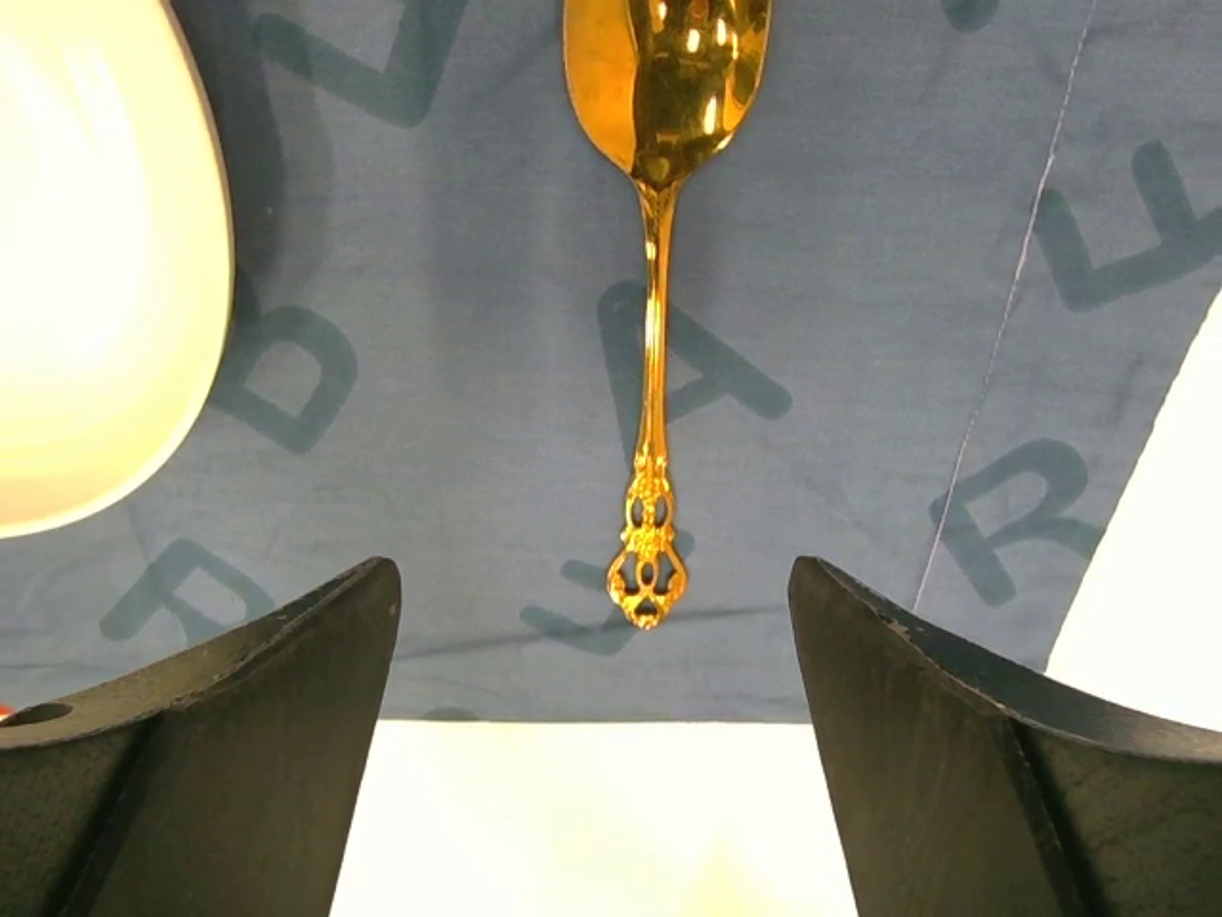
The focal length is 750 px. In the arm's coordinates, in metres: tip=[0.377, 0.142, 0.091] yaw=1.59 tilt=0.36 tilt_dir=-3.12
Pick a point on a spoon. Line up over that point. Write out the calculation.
Spoon: at (663, 71)
Where the gripper would land: (595, 415)
Gap right in the image ≈ 0.014 m
Gap up in the image ≈ 0.087 m
Image right, in the arm's axes = (cos(yaw), sin(yaw)) = (cos(1.59), sin(1.59)) = (-0.019, 1.000)
Image up, in the arm's axes = (-sin(yaw), cos(yaw)) = (-1.000, -0.019)
Move = gap right × image right + gap up × image up = 0.014 × (-0.019, 1.000) + 0.087 × (-1.000, -0.019) = (-0.087, 0.012) m
Goal = tip + move = (0.377, 0.142) + (-0.087, 0.012) = (0.290, 0.154) m
Length of the move = √((-0.087)² + 0.012²) = 0.088 m
Lined up before moving (within 0.02 m)? 0.088 ≥ 0.02, so no
